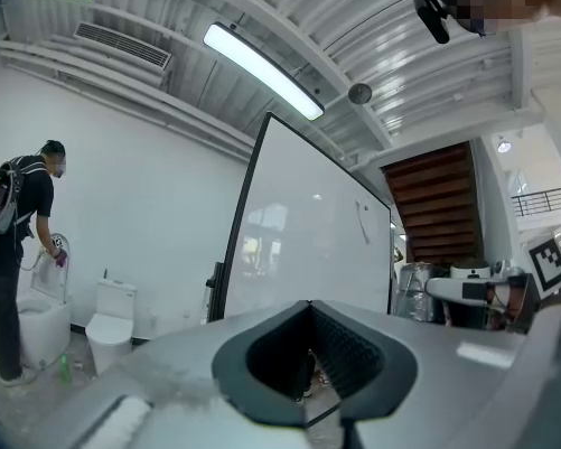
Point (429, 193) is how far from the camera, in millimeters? 1826 millimeters
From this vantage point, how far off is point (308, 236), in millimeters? 635 millimeters
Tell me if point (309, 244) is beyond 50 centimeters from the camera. yes
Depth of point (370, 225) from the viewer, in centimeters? 92.8 centimeters
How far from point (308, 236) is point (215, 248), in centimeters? 171.5 centimeters
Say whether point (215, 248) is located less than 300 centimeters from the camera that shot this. yes
